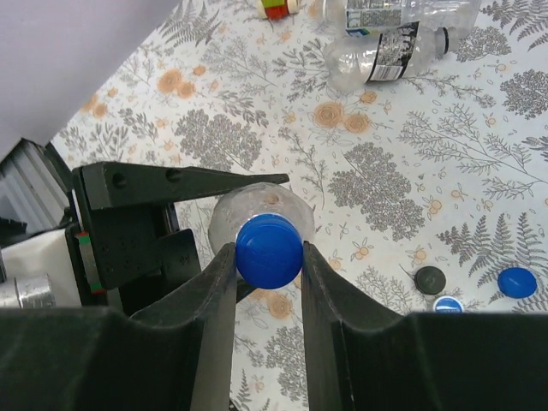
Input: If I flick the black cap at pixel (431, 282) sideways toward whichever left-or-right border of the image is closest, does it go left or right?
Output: right
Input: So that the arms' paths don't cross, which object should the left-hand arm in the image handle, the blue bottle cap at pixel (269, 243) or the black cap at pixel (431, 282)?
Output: the blue bottle cap
